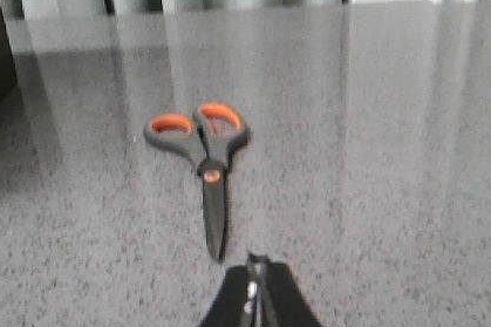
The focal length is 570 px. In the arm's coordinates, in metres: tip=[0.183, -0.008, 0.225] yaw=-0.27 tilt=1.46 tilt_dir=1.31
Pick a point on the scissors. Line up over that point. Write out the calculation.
Scissors: pixel (209, 138)
Spot straight below the gripper: below the picture
Gap right in the picture ≈ -0.044 m
Gap up in the picture ≈ 0.302 m
Picture right, in the arm's axes = (cos(yaw), sin(yaw)) = (cos(-0.27), sin(-0.27)) = (0.964, -0.267)
Picture up, in the arm's axes = (-sin(yaw), cos(yaw)) = (0.267, 0.964)
Move = gap right · picture right + gap up · picture up = -0.044 · (0.964, -0.267) + 0.302 · (0.267, 0.964) = (0.038, 0.303) m
Goal = tip + move = (0.183, -0.008) + (0.038, 0.303) = (0.221, 0.295) m
Length of the move = √(0.038² + 0.303²) = 0.305 m
Already lined up (within 0.02 m)? 0.305 ≥ 0.02, so no
